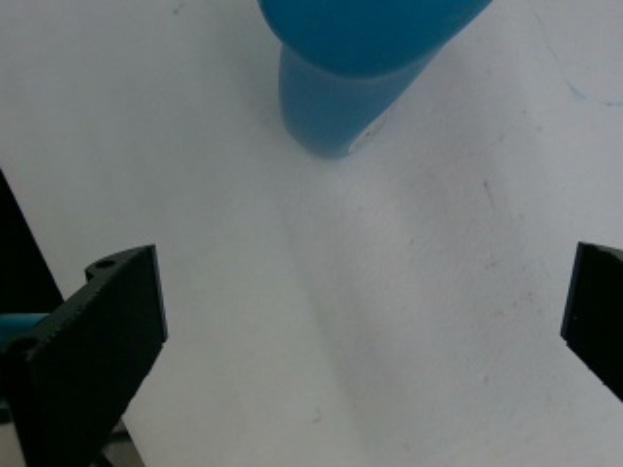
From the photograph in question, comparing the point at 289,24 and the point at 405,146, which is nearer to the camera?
the point at 289,24

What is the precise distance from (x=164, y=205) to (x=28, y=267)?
0.090m

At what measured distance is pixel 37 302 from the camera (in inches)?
9.70

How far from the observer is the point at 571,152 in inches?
9.07

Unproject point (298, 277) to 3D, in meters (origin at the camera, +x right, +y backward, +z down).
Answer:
(-0.007, -0.234, 0.024)

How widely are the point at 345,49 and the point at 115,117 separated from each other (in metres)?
0.185

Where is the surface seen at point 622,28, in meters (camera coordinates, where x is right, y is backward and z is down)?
(0.170, -0.227, -0.112)

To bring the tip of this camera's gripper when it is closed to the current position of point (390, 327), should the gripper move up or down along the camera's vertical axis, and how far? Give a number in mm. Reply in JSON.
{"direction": "down", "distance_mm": 46}

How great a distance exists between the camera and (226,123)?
0.230 m

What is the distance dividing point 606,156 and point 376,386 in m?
0.181

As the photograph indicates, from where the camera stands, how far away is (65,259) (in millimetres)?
234

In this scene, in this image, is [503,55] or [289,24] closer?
[289,24]

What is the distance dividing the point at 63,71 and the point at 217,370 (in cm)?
18.4

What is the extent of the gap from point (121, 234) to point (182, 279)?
0.041 meters

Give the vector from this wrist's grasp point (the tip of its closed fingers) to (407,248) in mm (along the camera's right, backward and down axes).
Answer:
(43, -121, 2)

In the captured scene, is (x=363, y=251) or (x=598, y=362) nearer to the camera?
(x=598, y=362)

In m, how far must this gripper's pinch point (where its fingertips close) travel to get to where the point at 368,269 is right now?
0.124

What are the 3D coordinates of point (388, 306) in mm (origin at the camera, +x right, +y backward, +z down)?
(43, -235, 41)

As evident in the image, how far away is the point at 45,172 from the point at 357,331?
19.2cm

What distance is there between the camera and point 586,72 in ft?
0.749

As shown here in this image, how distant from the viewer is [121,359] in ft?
0.265

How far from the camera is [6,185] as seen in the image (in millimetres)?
241

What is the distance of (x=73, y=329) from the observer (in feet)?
0.217

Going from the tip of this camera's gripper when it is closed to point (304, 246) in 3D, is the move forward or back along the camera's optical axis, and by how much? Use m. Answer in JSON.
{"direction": "forward", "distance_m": 0.121}

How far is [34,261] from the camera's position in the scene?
0.243 metres
